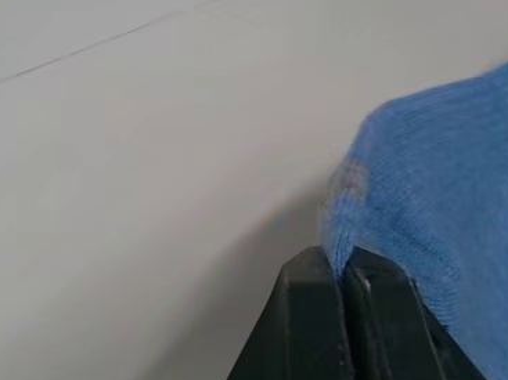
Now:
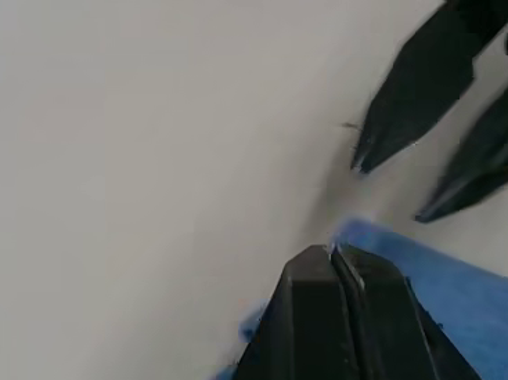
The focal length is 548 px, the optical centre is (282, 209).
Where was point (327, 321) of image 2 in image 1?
on the gripper
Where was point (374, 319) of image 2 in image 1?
on the gripper
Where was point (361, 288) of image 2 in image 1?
on the gripper
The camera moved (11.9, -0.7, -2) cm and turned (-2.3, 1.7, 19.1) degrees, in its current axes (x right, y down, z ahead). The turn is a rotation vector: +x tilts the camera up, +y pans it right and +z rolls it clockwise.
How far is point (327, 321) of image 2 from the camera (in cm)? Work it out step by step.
Same point in image 1: it moves with the camera, so can't triangulate
Depth ≈ 6.8 cm
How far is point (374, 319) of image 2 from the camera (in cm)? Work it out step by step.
Same point in image 1: it moves with the camera, so can't triangulate
Depth ≈ 6.8 cm
